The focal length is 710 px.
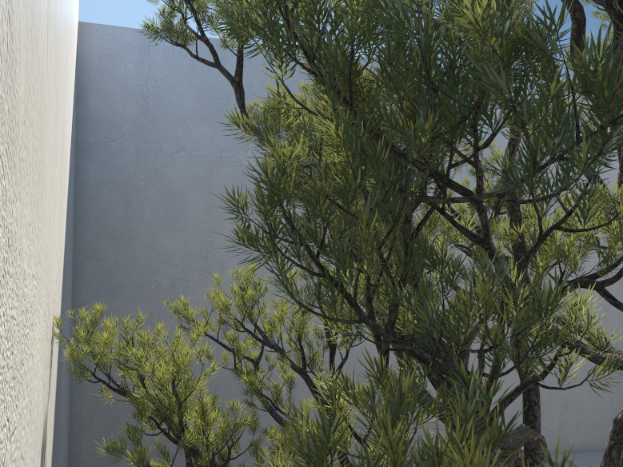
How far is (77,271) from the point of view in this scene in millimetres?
4202

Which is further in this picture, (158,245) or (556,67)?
(158,245)

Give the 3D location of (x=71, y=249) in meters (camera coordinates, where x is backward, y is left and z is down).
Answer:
(-3.77, 1.28, 0.09)

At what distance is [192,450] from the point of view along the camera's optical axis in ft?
4.96

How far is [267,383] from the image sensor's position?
449cm

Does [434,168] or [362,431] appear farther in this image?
[362,431]

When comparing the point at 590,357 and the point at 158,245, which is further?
the point at 158,245

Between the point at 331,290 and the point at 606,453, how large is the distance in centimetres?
136

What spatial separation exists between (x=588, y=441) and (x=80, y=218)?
393 centimetres

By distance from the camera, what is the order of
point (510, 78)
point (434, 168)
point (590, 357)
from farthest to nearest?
point (590, 357), point (434, 168), point (510, 78)

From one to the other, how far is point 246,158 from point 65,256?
7.06 feet

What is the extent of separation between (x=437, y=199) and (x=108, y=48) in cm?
416

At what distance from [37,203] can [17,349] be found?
1.12 ft

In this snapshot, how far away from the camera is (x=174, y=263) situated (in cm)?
438

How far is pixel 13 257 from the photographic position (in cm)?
70

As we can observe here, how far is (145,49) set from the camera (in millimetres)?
4448

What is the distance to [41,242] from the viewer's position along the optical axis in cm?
115

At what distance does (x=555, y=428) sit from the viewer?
512 cm

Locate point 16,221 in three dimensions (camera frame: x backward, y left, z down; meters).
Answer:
(-0.73, 0.30, -0.01)

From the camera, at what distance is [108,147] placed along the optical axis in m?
4.33

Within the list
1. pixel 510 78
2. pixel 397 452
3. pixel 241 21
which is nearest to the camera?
pixel 397 452

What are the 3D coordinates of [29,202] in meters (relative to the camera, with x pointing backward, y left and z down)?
(-0.89, 0.35, -0.04)

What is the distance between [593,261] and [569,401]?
1066 mm
